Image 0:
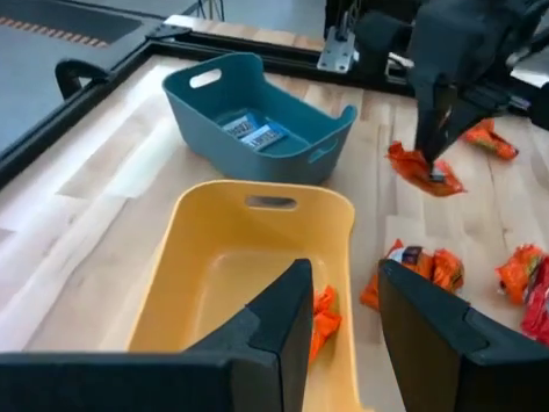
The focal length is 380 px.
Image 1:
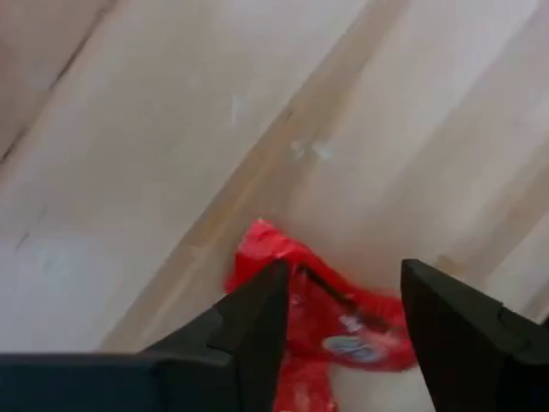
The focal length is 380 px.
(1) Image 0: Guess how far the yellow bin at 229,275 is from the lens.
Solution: around 0.345 meters
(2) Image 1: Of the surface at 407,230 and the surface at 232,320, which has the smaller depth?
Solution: the surface at 232,320
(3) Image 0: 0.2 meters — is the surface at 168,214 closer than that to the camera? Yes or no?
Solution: no
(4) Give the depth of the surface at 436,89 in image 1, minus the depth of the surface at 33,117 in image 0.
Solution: -1.870 meters
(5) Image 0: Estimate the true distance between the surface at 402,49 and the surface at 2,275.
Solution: around 0.391 meters
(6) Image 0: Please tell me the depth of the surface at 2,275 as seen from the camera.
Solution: around 0.348 meters
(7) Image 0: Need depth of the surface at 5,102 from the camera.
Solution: around 2.069 meters
